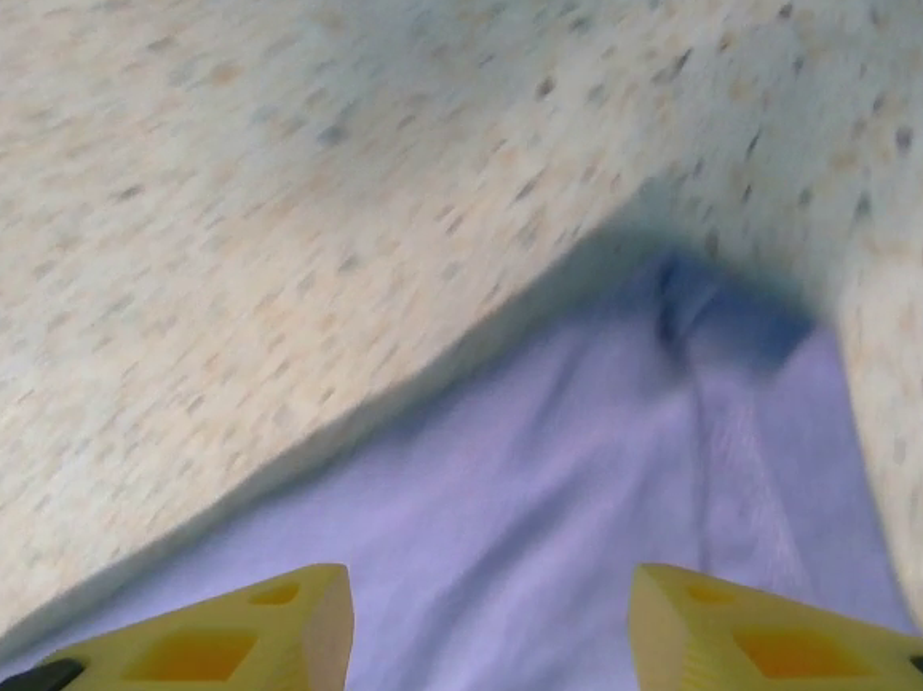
What forward advance puts the fingertips level with the purple cloth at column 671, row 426 in centimeters? Roughly is fine. Leave out the unit. 4
How far laterally do the gripper fingers have to travel to be aligned with the purple cloth in centimeters? Roughly is fine. Leave out the unit. Count right as positive. 4
